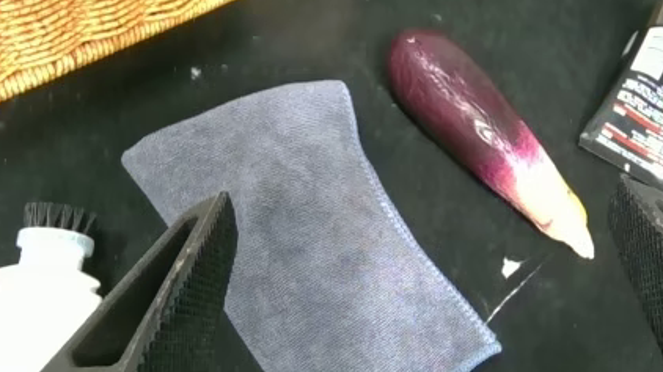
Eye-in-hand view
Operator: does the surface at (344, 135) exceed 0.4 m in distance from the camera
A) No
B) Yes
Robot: A)
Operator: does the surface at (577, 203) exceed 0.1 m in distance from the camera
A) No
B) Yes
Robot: B)
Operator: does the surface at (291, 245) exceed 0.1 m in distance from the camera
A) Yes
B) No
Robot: A)
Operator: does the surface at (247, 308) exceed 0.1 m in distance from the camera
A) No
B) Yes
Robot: B)
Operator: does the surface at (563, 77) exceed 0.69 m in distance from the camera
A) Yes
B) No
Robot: B)
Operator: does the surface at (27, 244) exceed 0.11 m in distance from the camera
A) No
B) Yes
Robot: B)
